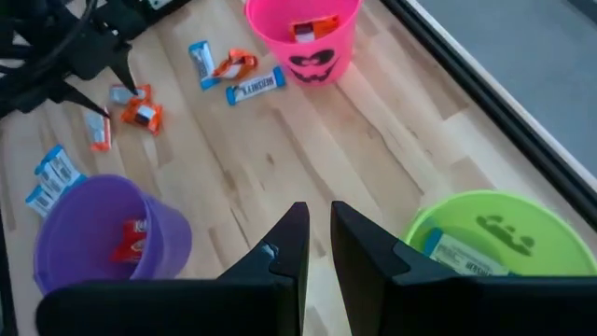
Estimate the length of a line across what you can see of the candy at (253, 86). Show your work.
True size ≈ 9.5 cm
Edge pixels: (227, 97), (283, 75)
Apparent size = √((283 - 227)² + (97 - 75)²) = 60 px
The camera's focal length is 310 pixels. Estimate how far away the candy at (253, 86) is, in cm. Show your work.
Distance = focal length · true size / apparent size = 310 · 9.5 / 60 = 49.1 cm
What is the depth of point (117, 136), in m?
0.51
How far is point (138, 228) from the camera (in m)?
0.42
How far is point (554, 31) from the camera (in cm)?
126.6
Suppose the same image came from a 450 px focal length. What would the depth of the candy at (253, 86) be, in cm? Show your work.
Distance = focal length · true size / apparent size = 450 · 9.5 / 60 = 71.2 cm
